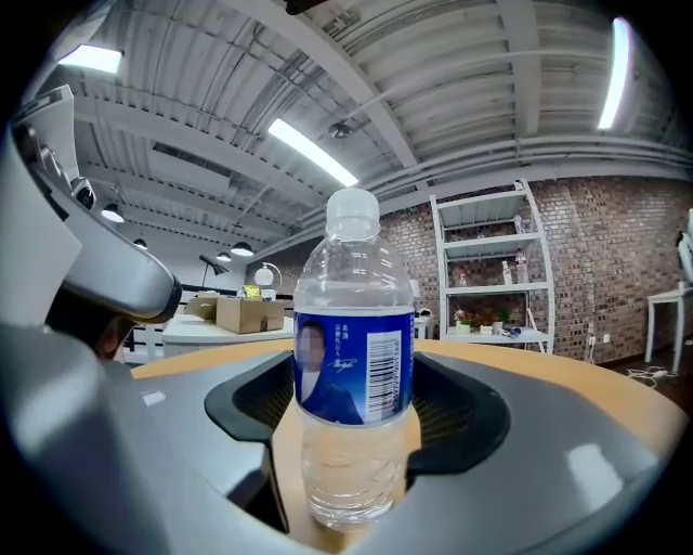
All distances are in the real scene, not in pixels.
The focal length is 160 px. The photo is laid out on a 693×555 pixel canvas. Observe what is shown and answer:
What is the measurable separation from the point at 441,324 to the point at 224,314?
1535mm

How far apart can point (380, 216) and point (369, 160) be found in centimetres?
90.8

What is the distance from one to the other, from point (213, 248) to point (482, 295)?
23.501ft

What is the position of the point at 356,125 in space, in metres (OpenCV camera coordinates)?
(0.100, -1.802, 1.573)

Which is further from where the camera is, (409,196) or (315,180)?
(315,180)

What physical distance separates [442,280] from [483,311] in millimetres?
459

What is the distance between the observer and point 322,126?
5.247ft

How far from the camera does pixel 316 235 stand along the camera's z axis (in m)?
3.69

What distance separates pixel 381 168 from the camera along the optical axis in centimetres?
231.0

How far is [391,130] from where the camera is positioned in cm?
134.0

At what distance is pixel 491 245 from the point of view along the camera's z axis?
121.0cm

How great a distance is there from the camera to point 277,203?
307.9 centimetres

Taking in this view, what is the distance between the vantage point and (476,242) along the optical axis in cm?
120.1

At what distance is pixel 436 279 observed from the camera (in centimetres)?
195.6

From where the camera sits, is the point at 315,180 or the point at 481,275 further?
the point at 315,180

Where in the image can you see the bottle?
(354, 369)

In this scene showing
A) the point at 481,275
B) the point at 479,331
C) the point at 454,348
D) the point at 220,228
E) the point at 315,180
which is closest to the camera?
the point at 454,348

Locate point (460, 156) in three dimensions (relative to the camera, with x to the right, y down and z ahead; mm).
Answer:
(1313, -1368, 1436)
